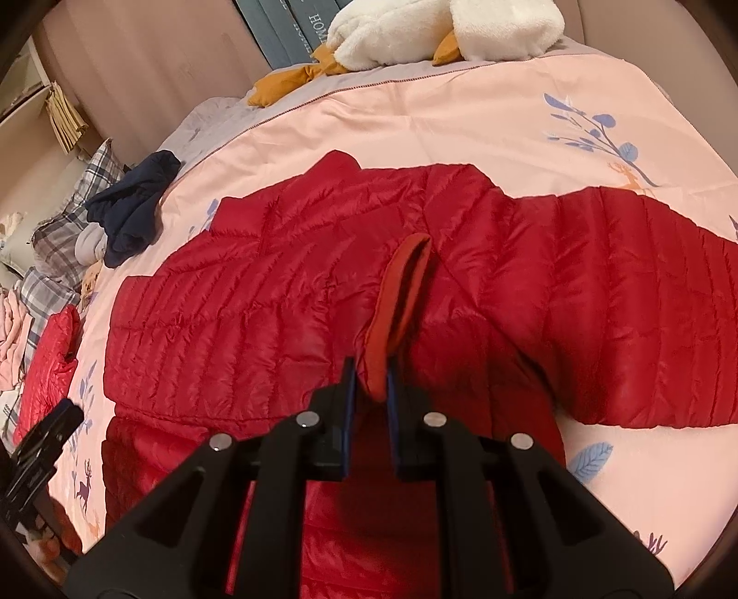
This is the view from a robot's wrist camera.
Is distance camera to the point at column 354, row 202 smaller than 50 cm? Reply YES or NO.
YES
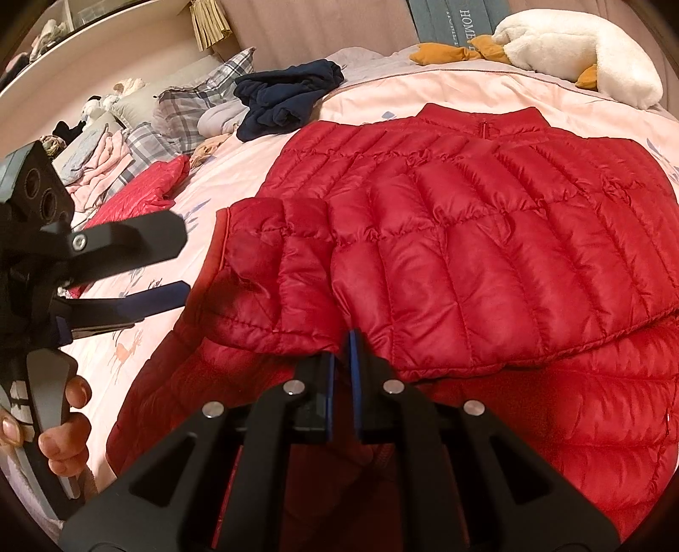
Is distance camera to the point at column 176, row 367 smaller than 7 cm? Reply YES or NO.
NO
